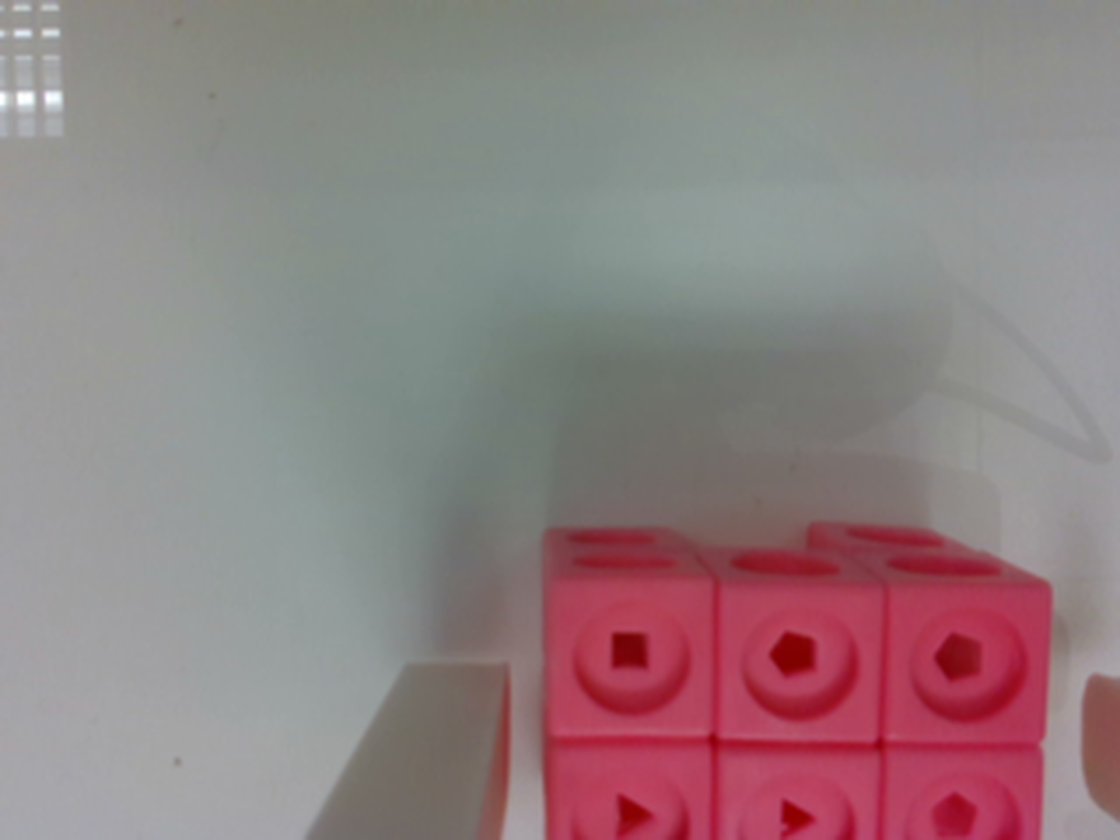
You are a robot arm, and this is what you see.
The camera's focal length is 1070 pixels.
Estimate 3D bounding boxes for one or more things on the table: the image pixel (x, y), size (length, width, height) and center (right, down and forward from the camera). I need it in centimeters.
1. pink plastic cube: [628, 610]; [1.9, 1.9, 3.8]; [0.7, 2.6, 14.3] cm
2. pink plastic cube: [967, 635]; [2.0, 1.9, 3.8]; [4.7, 2.7, 14.5] cm
3. pink plastic cube: [799, 635]; [2.0, 1.9, 3.8]; [2.7, 2.6, 14.4] cm

